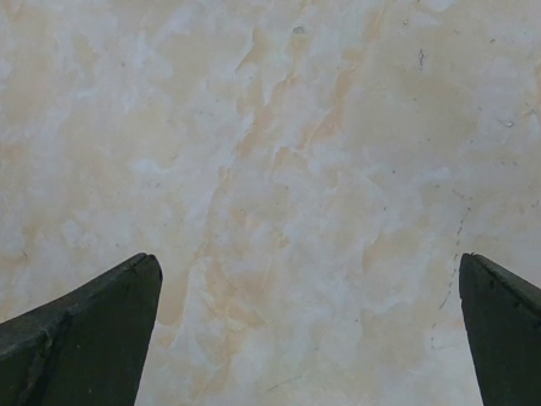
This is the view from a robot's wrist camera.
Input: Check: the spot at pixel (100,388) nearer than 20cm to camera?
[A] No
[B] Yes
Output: B
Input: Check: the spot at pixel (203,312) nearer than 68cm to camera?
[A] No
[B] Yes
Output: B
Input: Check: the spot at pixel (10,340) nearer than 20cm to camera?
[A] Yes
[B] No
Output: A
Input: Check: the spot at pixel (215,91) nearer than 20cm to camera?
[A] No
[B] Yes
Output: A
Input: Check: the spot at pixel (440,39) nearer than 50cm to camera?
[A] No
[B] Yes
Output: B
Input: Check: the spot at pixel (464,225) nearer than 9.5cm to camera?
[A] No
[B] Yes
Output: A
